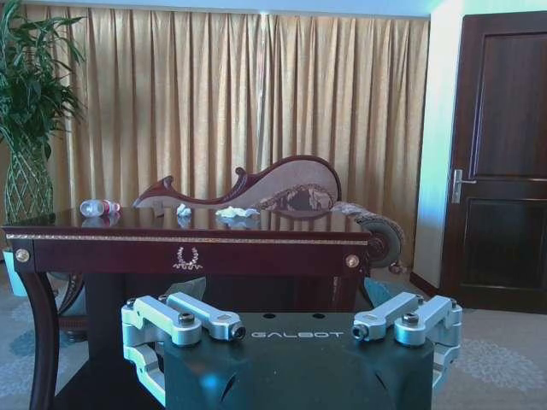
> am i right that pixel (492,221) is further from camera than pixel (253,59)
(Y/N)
N
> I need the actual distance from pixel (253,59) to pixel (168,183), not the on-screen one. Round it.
1.4 m
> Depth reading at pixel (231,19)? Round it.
3.0 m
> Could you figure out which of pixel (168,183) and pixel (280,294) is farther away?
pixel (168,183)
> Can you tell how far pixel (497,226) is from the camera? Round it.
2.3 m
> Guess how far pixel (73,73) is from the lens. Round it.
3.0 m
